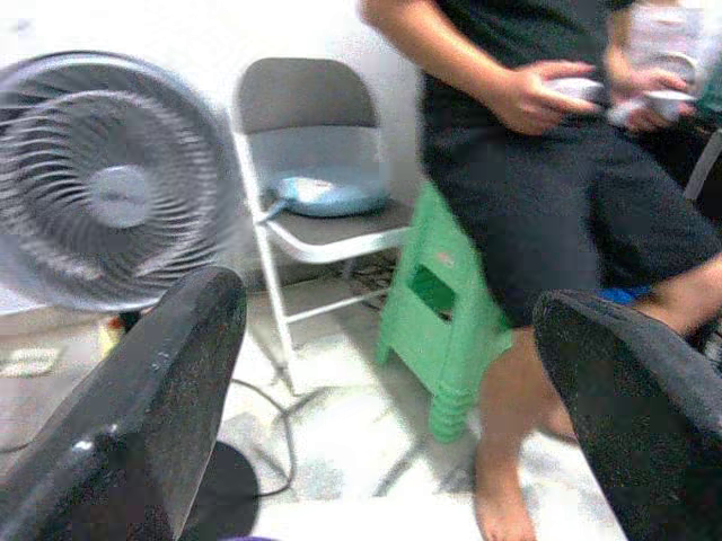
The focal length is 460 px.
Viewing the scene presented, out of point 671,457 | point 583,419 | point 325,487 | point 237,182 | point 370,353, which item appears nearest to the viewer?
point 671,457

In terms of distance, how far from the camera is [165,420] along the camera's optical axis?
63 millimetres

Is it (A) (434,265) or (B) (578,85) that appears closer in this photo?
(B) (578,85)

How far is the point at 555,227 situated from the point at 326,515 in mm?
667

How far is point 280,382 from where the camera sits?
112.1 centimetres

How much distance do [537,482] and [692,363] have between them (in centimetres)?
101.8

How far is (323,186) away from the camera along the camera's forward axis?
1063 mm

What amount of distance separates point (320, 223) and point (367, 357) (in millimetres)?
404

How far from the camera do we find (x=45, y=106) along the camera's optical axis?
1.336 ft

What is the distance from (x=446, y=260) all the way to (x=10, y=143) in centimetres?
70.2

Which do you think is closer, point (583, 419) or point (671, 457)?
point (671, 457)

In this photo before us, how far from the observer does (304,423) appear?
1034 millimetres

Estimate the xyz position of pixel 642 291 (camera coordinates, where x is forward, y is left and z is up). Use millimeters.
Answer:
(872, -533, -37)

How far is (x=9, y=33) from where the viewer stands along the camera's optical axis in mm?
899

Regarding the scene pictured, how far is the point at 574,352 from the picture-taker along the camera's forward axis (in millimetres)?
88

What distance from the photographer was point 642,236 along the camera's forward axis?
0.773m

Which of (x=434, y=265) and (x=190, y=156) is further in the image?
(x=434, y=265)

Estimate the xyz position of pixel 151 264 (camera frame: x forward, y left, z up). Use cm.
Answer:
(50.8, 23.8, 0.9)

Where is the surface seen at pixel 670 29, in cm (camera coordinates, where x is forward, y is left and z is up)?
(118.7, -79.9, 63.5)

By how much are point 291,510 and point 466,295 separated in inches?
20.75

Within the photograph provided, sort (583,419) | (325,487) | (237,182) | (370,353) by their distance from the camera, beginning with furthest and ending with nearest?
(370,353) → (325,487) → (237,182) → (583,419)

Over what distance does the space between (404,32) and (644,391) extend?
0.720 metres

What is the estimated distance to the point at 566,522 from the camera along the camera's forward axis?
2.860 feet
